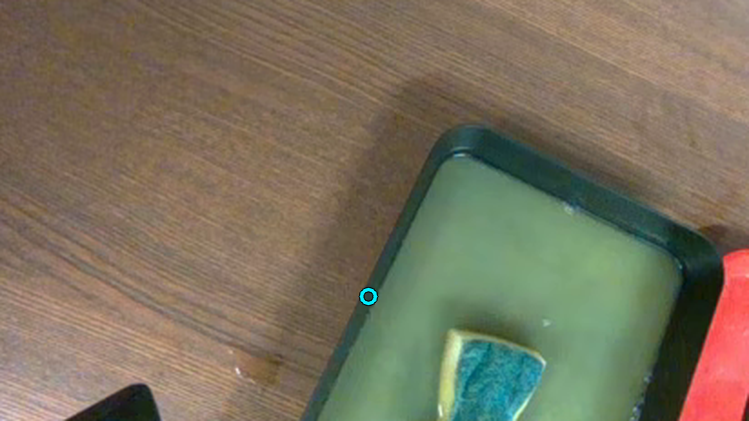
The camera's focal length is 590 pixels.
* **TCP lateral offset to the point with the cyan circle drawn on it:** Left by 0.049 metres.
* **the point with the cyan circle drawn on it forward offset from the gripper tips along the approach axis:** 0.205 metres.
